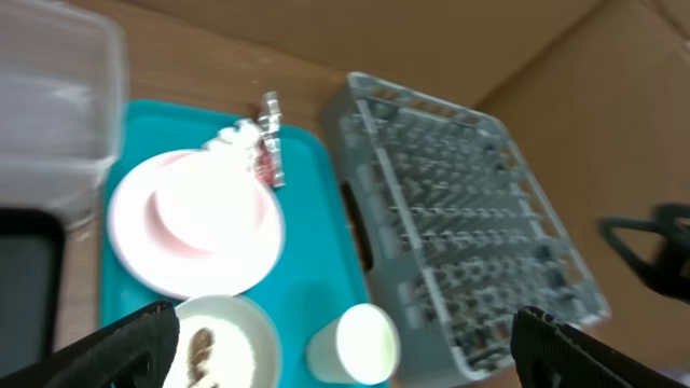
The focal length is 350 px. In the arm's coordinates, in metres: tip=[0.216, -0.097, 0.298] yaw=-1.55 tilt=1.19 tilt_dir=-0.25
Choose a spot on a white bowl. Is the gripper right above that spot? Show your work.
White bowl: pixel (229, 308)
Spot straight below the gripper: below the picture
Error right in the picture ≈ 0.047 m
Error up in the picture ≈ 0.091 m
Picture right, in the arm's axes = (cos(yaw), sin(yaw)) = (cos(-1.55), sin(-1.55)) = (0.021, -1.000)
Picture up, in the arm's axes = (-sin(yaw), cos(yaw)) = (1.000, 0.021)
Move = error right × picture right + error up × picture up = 0.047 × (0.021, -1.000) + 0.091 × (1.000, 0.021) = (0.092, -0.045) m
New position = tip + move = (0.216, -0.097) + (0.092, -0.045) = (0.308, -0.142) m
Distance to move = √(0.092² + (-0.045)²) = 0.102 m
Lined up (within 0.02 m)? 0.102 ≥ 0.02, so no
